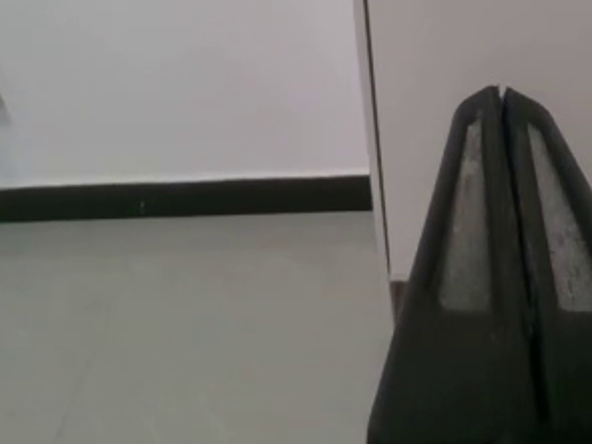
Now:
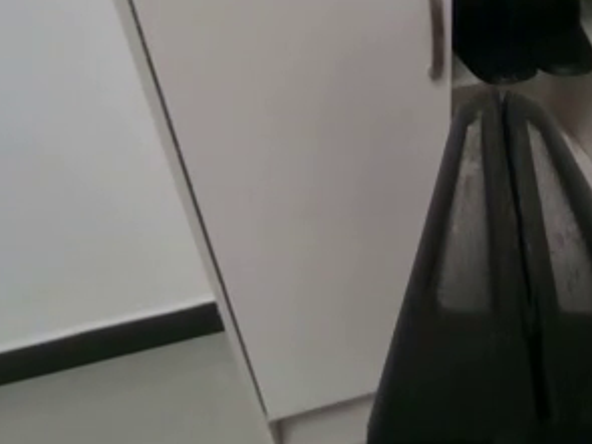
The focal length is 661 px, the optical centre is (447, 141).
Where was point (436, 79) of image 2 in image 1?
out of view
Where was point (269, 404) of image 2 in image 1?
[394, 265]
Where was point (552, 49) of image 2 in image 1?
out of view
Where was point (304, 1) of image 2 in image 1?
out of view
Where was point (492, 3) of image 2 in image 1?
out of view
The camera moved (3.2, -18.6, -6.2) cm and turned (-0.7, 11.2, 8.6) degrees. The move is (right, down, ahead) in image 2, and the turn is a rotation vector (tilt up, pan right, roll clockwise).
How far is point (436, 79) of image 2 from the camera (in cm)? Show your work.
Match in image 1: out of view, so can't triangulate
Estimated depth ≈ 63.5 cm
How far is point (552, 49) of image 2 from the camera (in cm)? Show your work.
Match in image 1: out of view, so can't triangulate
Estimated depth ≈ 77.9 cm
